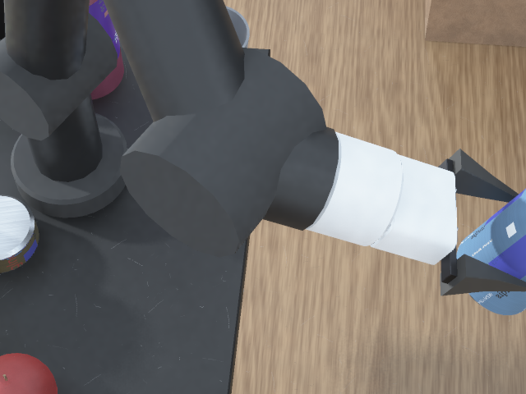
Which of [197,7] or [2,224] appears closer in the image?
[197,7]

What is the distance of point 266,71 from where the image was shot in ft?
2.462

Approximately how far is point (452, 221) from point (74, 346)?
50.4cm

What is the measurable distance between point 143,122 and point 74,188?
0.456 ft

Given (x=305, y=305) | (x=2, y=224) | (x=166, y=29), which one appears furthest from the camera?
(x=305, y=305)

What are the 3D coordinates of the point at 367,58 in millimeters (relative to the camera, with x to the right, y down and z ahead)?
(211, -279, 2223)

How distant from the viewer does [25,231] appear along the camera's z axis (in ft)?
3.919

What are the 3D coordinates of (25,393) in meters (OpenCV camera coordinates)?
(-0.225, 0.187, 1.051)

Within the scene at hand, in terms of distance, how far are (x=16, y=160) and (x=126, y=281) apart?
0.626 feet

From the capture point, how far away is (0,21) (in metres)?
1.326

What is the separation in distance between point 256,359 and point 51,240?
2.326 feet

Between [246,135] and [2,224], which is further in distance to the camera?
[2,224]

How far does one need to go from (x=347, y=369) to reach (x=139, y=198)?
1132 mm

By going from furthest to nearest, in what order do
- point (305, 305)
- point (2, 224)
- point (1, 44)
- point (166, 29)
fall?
1. point (305, 305)
2. point (2, 224)
3. point (1, 44)
4. point (166, 29)

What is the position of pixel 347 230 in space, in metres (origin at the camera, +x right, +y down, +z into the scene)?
(0.060, 0.024, 0.783)

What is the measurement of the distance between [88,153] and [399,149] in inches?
39.31

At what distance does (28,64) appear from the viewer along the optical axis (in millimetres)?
1053

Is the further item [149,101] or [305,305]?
[305,305]

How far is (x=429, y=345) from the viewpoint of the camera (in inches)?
73.76

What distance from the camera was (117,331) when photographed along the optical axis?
1.166 meters

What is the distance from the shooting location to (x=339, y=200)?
30.16 inches

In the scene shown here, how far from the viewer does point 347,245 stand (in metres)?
1.984

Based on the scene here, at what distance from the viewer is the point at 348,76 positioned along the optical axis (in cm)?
219.8
